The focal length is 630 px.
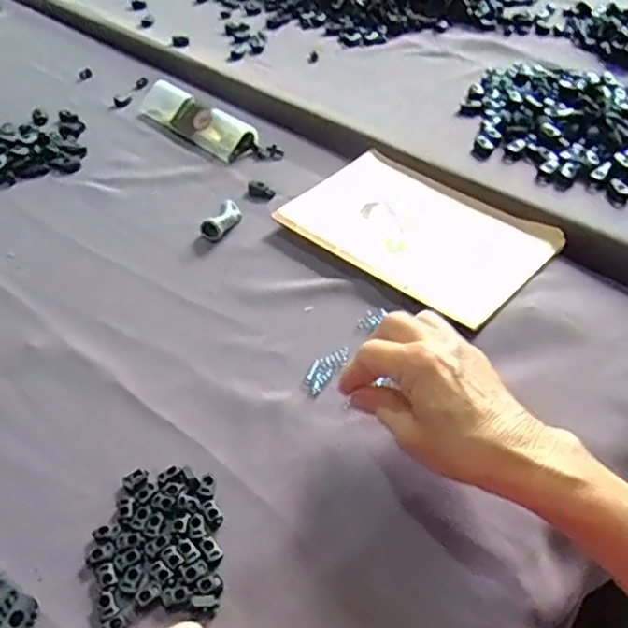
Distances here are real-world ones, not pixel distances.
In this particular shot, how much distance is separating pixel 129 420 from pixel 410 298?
224 millimetres

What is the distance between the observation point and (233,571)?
1.128ft

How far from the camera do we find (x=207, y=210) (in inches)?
23.30

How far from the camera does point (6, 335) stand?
1.568 feet

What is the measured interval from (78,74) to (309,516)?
67.5 cm

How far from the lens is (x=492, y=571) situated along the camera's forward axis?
1.125 feet

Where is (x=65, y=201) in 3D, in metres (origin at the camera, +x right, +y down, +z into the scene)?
(-0.241, -0.109, 0.612)

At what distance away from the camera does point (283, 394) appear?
43.4cm

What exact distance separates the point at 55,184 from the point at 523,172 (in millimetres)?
454

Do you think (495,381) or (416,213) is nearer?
(495,381)

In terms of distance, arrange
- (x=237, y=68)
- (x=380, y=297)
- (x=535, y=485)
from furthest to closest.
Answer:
(x=237, y=68) → (x=380, y=297) → (x=535, y=485)

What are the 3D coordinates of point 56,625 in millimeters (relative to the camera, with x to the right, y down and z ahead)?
(-134, 163, 329)

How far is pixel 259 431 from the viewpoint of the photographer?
0.412 m

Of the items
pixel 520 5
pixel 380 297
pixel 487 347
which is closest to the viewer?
pixel 487 347

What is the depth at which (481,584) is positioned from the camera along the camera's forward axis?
338mm

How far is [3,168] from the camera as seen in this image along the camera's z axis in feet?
2.068

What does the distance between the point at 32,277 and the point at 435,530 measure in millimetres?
382

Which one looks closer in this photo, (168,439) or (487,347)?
(168,439)

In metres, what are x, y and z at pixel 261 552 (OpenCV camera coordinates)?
(-0.029, 0.133, 0.351)

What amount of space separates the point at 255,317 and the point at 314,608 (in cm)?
22.7

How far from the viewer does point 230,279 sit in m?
0.522

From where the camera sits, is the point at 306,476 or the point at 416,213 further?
the point at 416,213

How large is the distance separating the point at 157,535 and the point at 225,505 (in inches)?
1.64
